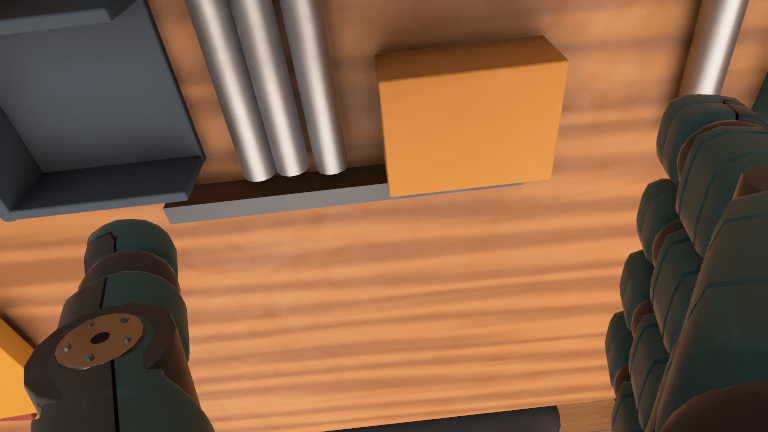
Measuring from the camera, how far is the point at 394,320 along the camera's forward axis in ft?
1.693

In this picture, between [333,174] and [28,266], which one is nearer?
[333,174]

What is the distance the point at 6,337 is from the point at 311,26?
42.9 centimetres

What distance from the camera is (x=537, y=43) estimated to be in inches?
12.66

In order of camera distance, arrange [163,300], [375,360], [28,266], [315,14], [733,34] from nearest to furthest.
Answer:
[163,300] → [315,14] → [733,34] → [28,266] → [375,360]

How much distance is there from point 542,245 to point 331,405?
0.343m

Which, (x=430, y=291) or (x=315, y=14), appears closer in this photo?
(x=315, y=14)

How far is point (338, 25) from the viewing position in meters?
0.321

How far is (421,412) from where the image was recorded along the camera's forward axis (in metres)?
0.639

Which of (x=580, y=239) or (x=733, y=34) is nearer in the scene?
(x=733, y=34)

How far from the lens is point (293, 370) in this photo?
0.560 meters

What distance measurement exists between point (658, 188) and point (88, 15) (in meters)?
0.282

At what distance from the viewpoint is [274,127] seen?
1.104 ft

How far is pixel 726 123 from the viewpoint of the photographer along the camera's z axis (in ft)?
0.399

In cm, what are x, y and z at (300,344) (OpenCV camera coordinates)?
(-9.3, 14.3, 53.0)

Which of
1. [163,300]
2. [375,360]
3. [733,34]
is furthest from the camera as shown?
[375,360]

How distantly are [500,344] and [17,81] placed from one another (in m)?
0.509

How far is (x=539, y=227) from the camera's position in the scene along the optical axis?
0.447 meters

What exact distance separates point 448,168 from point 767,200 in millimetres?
263

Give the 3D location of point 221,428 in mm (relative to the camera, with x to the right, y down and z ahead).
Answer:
(-214, 280, 628)

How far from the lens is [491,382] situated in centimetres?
60.5

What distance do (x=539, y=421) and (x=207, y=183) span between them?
3.244 ft

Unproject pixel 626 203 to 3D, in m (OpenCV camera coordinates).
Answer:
(0.221, -0.011, 0.436)
